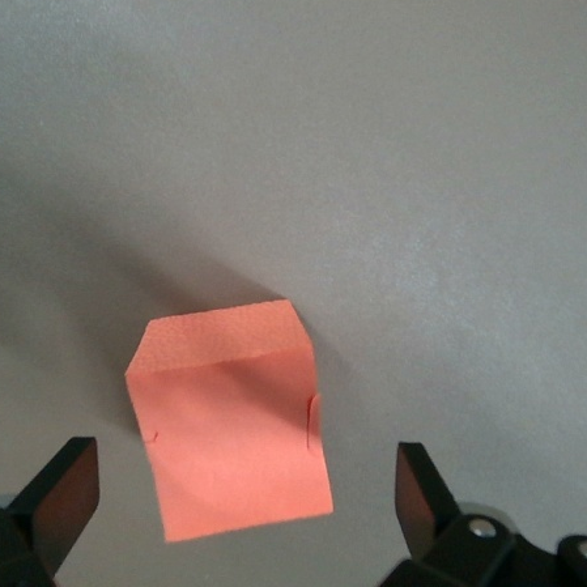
> What's the grasp width for the orange block? No need to be exact.
57 millimeters.
> Give me the longest visible dimension of the orange block. No need to be exact.
80 millimeters.
> Need depth of the orange block from the camera. No need to be exact.
157 millimeters.
